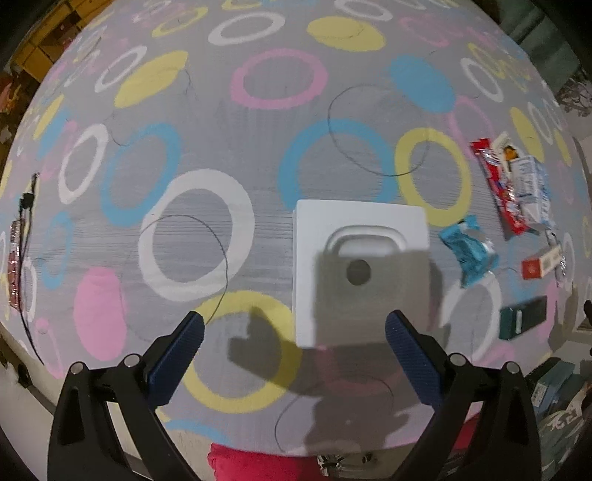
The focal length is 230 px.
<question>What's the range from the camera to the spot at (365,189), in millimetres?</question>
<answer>Approx. 176 mm</answer>
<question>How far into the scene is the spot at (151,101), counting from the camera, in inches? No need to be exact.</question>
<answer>Approx. 7 in</answer>
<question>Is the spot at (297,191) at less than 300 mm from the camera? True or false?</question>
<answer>True</answer>
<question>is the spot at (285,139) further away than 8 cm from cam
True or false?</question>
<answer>True</answer>
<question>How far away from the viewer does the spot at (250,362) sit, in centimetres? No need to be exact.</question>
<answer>Approx. 16 cm</answer>
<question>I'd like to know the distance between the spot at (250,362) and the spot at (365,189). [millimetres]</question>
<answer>Approx. 167 mm</answer>
